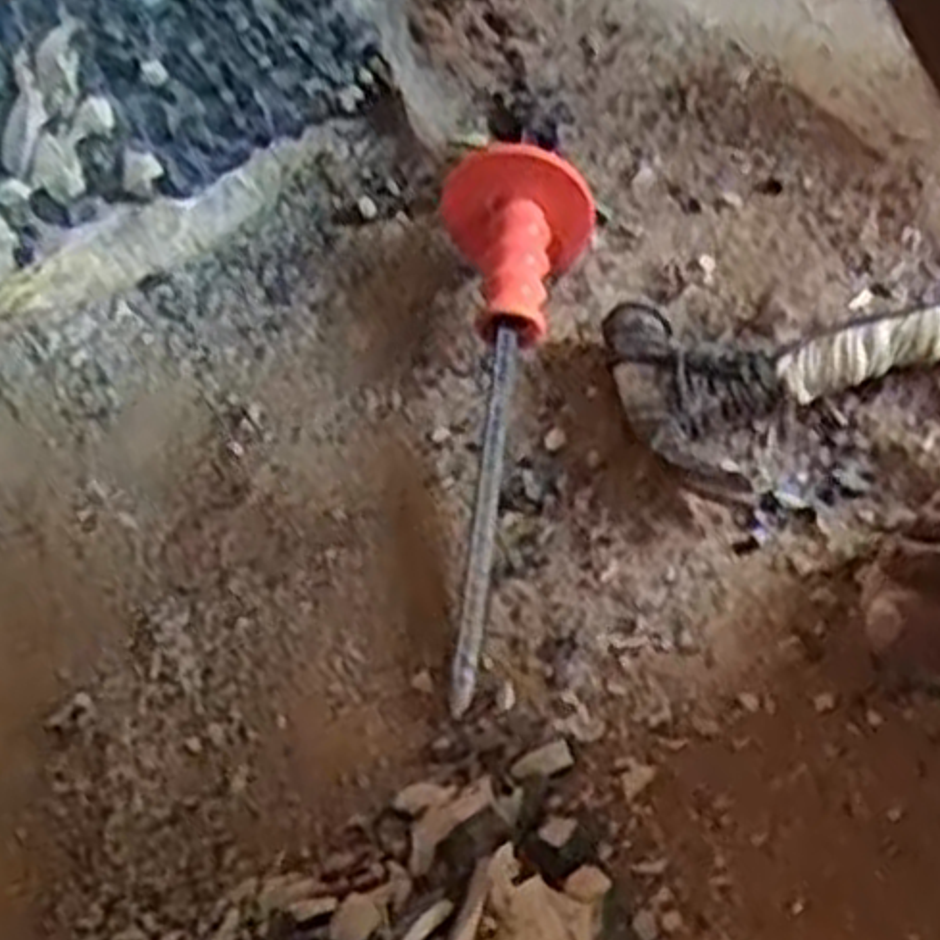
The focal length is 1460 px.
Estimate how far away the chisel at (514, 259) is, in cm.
71.7
